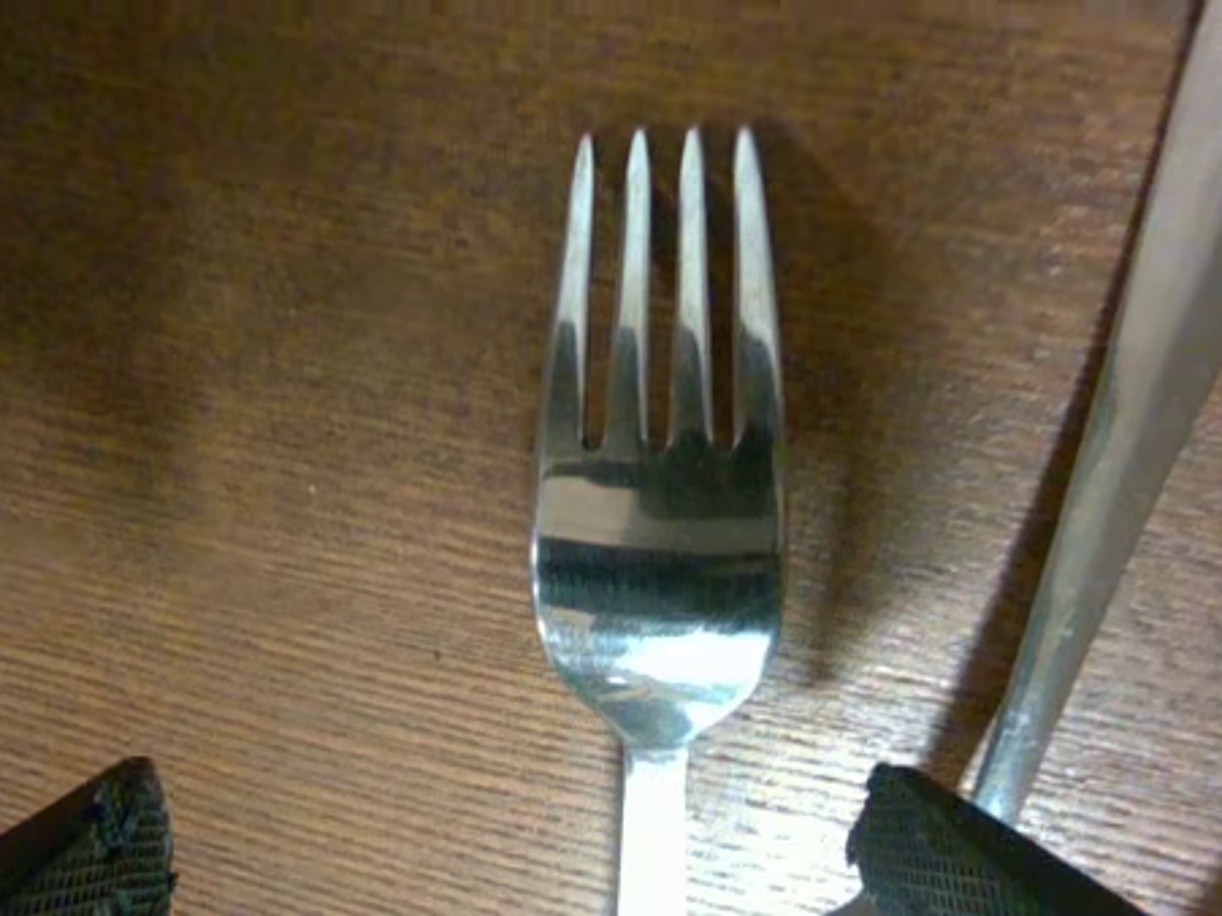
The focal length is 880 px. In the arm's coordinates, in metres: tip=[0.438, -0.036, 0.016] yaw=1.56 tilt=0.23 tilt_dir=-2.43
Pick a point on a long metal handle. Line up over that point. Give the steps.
Long metal handle: pixel (1131, 432)
Where the gripper would land: (539, 698)
Gap right in the image ≈ 0.066 m
Gap up in the image ≈ 0.040 m
Image right, in the arm's axes = (cos(yaw), sin(yaw)) = (cos(1.56), sin(1.56)) = (0.011, 1.000)
Image up, in the arm's axes = (-sin(yaw), cos(yaw)) = (-1.000, 0.011)
Move = gap right · image right + gap up · image up = 0.066 · (0.011, 1.000) + 0.040 · (-1.000, 0.011) = (-0.039, 0.066) m
New position = tip + move = (0.438, -0.036) + (-0.039, 0.066) = (0.399, 0.030) m
Length of the move = √((-0.039)² + 0.066²) = 0.077 m
Lined up before moving (within 0.02 m)? 0.077 ≥ 0.02, so no
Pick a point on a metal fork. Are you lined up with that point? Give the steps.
Metal fork: pixel (662, 586)
Where the gripper would land: (539, 698)
Gap right in the image ≈ 0.016 m
Gap up in the image ≈ 0.023 m
Image right, in the arm's axes = (cos(yaw), sin(yaw)) = (cos(1.56), sin(1.56)) = (0.011, 1.000)
Image up, in the arm's axes = (-sin(yaw), cos(yaw)) = (-1.000, 0.011)
Move = gap right · image right + gap up · image up = 0.016 · (0.011, 1.000) + 0.023 · (-1.000, 0.011) = (-0.023, 0.016) m
New position = tip + move = (0.438, -0.036) + (-0.023, 0.016) = (0.415, -0.020) m
Length of the move = √((-0.023)² + 0.016²) = 0.028 m
Lined up (within 0.02 m)? 0.028 ≥ 0.02, so no
